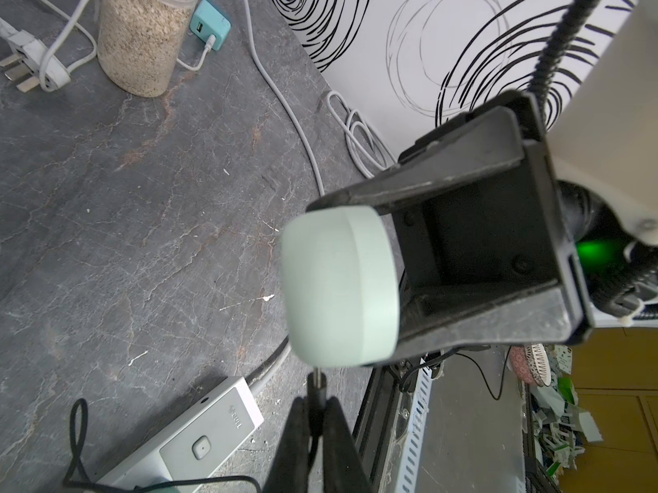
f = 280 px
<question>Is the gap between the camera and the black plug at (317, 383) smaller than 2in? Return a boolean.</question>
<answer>False</answer>
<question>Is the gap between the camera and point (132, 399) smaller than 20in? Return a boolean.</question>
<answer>True</answer>
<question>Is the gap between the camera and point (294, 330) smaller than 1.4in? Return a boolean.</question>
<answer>False</answer>
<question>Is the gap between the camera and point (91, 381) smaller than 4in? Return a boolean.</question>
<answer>False</answer>
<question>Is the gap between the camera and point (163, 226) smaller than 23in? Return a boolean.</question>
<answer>True</answer>
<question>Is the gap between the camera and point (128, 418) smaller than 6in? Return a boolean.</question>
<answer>False</answer>
